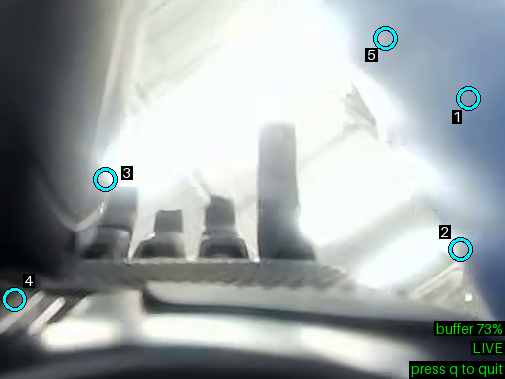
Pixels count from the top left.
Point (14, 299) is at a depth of 51 mm.
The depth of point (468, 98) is 78 mm.
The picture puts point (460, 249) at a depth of 77 mm.
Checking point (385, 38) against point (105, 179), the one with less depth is point (105, 179).
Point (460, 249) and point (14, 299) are 71 mm apart.
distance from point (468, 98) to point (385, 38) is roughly 39 mm
